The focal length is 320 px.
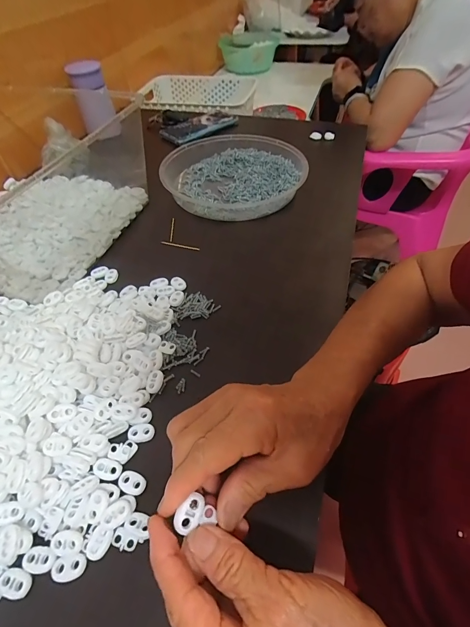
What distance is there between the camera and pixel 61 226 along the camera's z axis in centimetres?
45.1

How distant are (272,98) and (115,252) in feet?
3.430

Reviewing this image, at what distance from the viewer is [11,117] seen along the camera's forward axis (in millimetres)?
565

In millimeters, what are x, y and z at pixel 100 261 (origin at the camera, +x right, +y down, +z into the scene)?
(-184, -71, 439)

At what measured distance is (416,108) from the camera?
847 millimetres

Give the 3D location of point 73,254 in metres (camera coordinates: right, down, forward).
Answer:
(-0.214, -0.078, 0.425)

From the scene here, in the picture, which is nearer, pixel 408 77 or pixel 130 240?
pixel 130 240

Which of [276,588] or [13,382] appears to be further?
[13,382]

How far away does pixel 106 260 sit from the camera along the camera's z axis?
0.443 meters

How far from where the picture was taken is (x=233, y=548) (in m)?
0.173

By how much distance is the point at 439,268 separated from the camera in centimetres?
29.4

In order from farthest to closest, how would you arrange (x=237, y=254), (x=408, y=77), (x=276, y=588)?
(x=408, y=77)
(x=237, y=254)
(x=276, y=588)

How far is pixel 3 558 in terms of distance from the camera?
0.222 meters

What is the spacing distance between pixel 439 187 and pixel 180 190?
889 millimetres

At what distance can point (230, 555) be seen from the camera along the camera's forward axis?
171 mm

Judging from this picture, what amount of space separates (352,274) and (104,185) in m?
0.604

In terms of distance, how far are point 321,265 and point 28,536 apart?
39.7cm

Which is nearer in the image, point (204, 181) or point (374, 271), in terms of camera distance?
point (204, 181)

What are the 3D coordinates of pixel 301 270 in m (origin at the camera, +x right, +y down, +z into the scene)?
(0.089, -0.058, 0.429)

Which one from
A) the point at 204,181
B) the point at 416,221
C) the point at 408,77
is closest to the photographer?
the point at 204,181

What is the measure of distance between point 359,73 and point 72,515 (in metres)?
1.300

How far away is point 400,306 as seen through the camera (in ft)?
0.921

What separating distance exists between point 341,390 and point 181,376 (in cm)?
15.9
